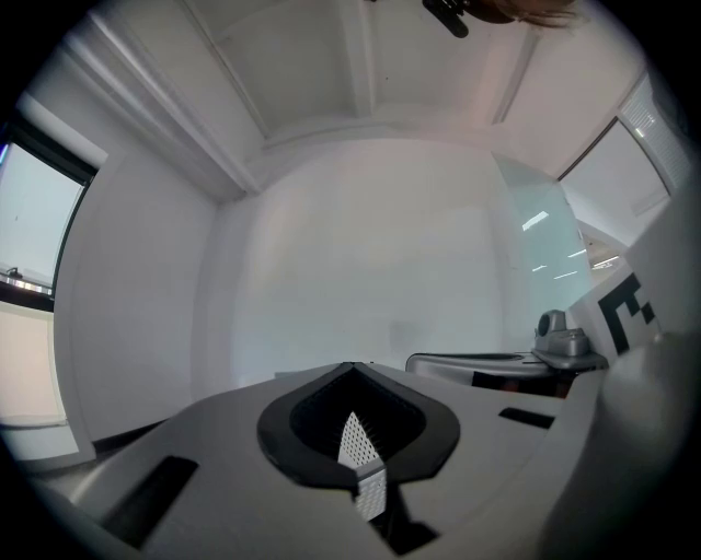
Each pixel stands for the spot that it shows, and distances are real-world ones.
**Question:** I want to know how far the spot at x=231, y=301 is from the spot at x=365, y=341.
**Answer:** approximately 945 millimeters

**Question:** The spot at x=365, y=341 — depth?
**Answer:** approximately 828 millimeters

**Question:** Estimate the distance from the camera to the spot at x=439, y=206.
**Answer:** approximately 917 millimeters

